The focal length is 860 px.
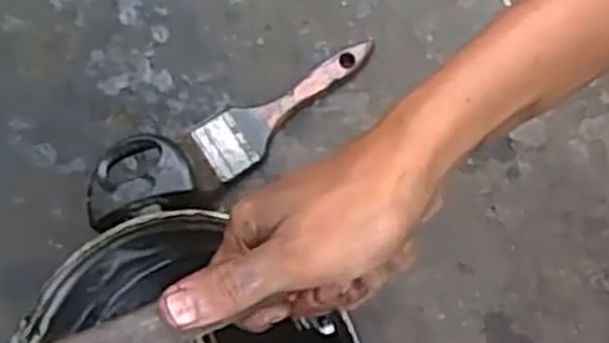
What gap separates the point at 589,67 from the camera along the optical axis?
37.0cm

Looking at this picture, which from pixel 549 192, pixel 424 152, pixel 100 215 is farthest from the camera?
pixel 549 192

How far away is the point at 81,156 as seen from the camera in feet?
2.180

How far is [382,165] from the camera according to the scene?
357mm

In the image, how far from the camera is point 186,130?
0.655 meters

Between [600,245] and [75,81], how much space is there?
415mm

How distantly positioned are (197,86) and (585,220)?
0.311 m

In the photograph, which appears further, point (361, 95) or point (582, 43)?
point (361, 95)

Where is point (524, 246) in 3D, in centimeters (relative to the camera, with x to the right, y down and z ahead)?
(16.3, 5.5, 62.7)

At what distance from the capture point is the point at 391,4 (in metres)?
0.656

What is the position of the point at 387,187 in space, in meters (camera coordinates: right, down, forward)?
(0.035, 0.007, 0.354)

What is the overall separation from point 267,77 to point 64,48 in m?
0.160

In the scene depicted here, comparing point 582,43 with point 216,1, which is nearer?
point 582,43

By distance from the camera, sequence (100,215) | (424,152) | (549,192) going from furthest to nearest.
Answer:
(549,192) > (100,215) > (424,152)

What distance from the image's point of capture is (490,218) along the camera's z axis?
2.071 feet

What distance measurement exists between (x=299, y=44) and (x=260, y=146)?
0.281ft

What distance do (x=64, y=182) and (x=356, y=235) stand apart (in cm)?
37.7

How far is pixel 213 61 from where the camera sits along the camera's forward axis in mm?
667

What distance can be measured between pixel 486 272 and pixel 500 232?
31 mm

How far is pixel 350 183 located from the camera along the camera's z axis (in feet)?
1.166

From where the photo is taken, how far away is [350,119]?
2.139 feet

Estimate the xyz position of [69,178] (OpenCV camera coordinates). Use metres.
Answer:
(-0.179, 0.005, 0.666)
